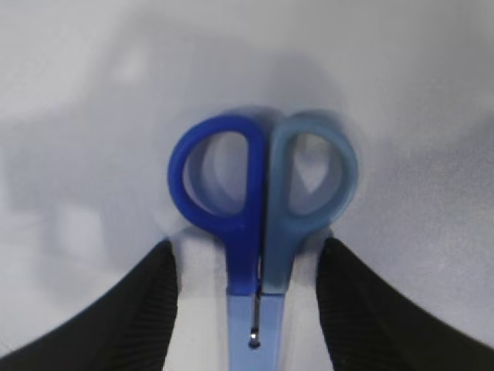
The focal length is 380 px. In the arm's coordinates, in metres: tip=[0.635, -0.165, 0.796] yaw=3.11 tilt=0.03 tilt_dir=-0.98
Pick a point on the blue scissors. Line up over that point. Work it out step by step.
Blue scissors: at (263, 236)
Where the gripper would land: (245, 250)
Error right in the picture ~ 0.006 m
Error up in the picture ~ 0.008 m
Picture right, in the arm's axes = (cos(yaw), sin(yaw)) = (cos(3.11), sin(3.11)) = (-1.000, 0.032)
Picture up, in the arm's axes = (-sin(yaw), cos(yaw)) = (-0.032, -1.000)
Move = error right * picture right + error up * picture up = 0.006 * (-1.000, 0.032) + 0.008 * (-0.032, -1.000) = (-0.006, -0.008) m
Target = tip + move = (0.635, -0.165) + (-0.006, -0.008) = (0.629, -0.173) m
Length of the move = sqrt((-0.006)**2 + (-0.008)**2) = 0.010 m
Lined up before the move (within 0.02 m)? 0.010 < 0.02, so yes
